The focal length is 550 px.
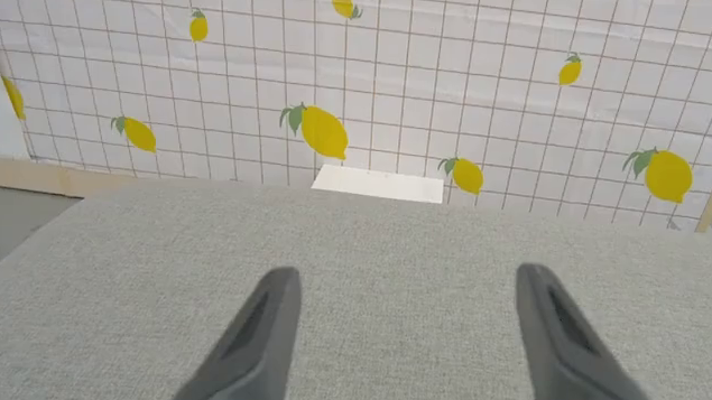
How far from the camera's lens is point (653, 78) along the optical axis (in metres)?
0.835

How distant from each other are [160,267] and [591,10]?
0.728 meters

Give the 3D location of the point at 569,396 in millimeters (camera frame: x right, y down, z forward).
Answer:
(31, 29, 77)

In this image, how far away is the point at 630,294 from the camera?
1.113 feet

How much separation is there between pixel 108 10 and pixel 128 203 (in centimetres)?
60.7

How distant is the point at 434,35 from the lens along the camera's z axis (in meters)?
0.860

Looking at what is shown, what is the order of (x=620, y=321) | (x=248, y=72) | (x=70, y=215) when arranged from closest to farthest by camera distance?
(x=620, y=321)
(x=70, y=215)
(x=248, y=72)

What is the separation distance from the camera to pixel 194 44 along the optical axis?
93.2cm

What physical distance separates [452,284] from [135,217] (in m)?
0.248

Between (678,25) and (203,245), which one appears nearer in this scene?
(203,245)

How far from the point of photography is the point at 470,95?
2.936ft

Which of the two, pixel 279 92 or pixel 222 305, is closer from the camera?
pixel 222 305

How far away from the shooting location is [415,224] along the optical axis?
16.37 inches

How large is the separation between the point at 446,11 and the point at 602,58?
251mm

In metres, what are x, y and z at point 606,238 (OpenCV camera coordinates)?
(0.195, 0.029, 0.413)

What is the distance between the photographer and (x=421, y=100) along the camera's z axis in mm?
912

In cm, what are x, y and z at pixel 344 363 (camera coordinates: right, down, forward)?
(-0.6, 8.5, 27.9)

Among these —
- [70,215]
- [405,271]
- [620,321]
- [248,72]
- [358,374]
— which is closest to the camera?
[358,374]

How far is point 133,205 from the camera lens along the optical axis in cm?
44.6

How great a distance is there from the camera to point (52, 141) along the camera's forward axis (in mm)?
1077

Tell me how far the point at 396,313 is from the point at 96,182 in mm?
940

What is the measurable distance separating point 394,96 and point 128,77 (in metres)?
0.462
